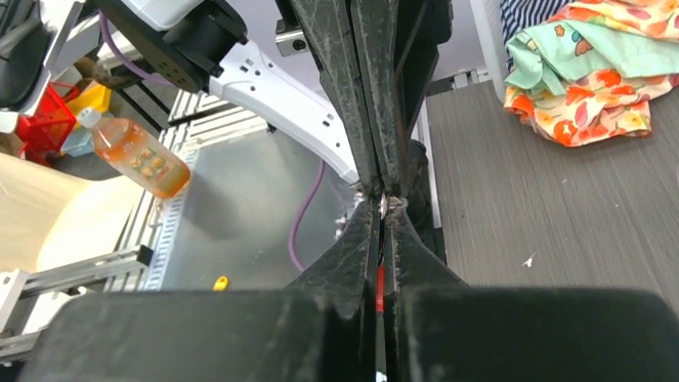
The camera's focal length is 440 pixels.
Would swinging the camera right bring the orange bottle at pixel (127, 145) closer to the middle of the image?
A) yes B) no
B
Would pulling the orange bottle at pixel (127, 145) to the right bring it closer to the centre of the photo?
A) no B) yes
B
